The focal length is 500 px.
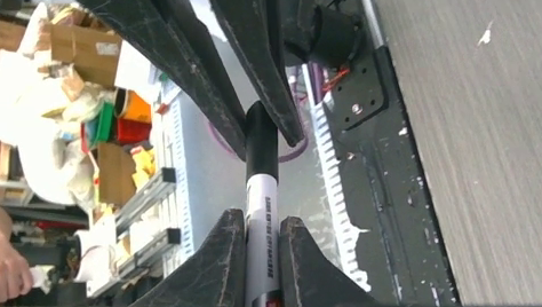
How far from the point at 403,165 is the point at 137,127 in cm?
263.6

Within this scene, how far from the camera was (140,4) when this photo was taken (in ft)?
0.468

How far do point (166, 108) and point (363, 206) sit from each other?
560 millimetres

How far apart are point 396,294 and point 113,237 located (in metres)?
0.739

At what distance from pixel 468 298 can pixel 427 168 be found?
0.124 m

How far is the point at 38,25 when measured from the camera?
300.5cm

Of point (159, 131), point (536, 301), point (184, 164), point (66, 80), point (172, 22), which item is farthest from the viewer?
point (66, 80)

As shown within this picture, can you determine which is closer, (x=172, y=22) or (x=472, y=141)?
(x=172, y=22)

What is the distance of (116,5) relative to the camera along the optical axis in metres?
0.142

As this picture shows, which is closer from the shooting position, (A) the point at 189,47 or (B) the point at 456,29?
(A) the point at 189,47

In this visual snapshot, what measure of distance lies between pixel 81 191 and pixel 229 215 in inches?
121.33

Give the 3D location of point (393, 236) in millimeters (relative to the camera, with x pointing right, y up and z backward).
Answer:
(124, -83, -494)

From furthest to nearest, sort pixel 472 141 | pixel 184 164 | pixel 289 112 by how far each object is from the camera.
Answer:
pixel 184 164, pixel 472 141, pixel 289 112

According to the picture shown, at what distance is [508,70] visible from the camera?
418 mm

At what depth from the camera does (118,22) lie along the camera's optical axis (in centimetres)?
14.6

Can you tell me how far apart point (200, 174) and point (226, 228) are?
0.722m

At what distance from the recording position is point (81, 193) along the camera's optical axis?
299.6cm

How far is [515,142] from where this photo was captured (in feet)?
1.330

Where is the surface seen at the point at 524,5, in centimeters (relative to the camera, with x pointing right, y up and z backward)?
(21.3, 12.4, -41.4)

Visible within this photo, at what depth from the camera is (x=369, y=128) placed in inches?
21.17

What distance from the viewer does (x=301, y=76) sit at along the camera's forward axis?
649 millimetres

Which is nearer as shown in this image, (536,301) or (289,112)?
(289,112)

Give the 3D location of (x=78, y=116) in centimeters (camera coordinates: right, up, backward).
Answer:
(-117.5, 22.6, -303.1)
